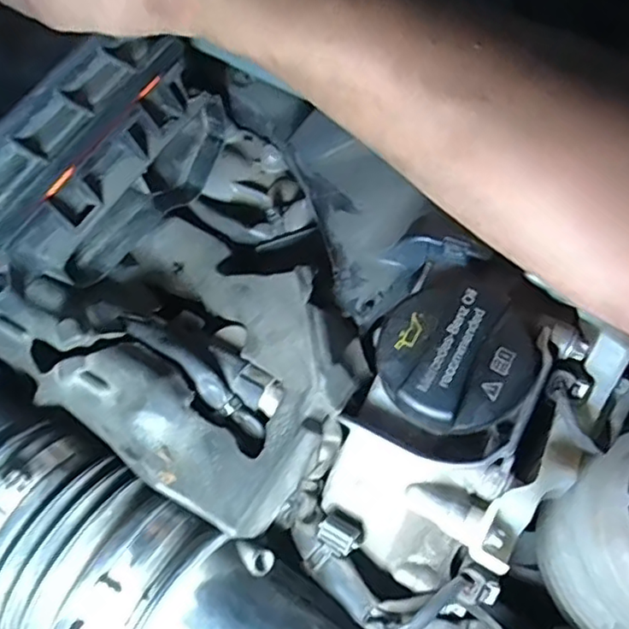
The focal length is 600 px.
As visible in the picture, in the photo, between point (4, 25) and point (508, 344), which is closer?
point (508, 344)

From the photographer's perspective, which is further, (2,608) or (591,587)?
(591,587)

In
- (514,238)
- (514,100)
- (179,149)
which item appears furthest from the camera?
(179,149)

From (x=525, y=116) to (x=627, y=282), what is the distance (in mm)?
68

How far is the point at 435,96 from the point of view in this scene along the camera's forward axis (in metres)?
0.214

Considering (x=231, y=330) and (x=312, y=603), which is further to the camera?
(x=231, y=330)

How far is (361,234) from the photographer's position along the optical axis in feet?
0.932

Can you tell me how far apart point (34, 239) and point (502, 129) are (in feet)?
0.686

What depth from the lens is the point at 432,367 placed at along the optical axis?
231 millimetres

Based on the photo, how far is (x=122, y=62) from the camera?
0.895 ft

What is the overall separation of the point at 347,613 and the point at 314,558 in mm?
25

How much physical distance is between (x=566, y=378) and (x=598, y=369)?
13 mm

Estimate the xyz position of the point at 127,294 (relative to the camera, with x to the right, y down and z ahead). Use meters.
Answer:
(-0.091, -0.010, 0.291)

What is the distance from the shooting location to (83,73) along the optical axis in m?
0.271

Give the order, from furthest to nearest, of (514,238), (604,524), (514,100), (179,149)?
(179,149) > (604,524) > (514,238) > (514,100)

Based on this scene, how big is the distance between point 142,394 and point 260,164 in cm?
17.0

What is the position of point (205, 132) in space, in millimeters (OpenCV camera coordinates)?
(-62, -103, 339)

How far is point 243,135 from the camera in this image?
0.370 meters

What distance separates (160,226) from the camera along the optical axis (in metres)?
0.324

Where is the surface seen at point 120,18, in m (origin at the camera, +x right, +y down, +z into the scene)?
(-0.081, -0.124, 0.250)

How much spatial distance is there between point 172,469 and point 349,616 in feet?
0.307

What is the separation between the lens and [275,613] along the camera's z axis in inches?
8.73

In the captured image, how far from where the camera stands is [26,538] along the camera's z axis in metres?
0.212
